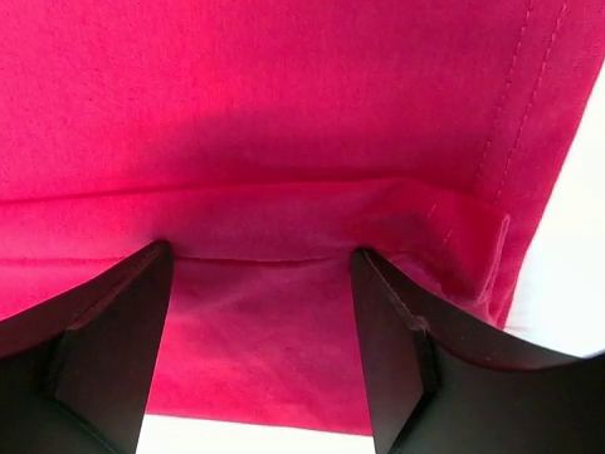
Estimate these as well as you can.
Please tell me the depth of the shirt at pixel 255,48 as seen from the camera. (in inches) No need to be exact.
5 inches
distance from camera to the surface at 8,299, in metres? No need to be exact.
0.17 metres
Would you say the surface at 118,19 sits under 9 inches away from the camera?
Yep
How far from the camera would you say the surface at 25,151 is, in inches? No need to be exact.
5 inches
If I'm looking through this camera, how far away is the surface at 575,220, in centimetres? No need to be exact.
14 centimetres
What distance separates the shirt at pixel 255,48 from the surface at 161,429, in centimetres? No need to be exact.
18 centimetres
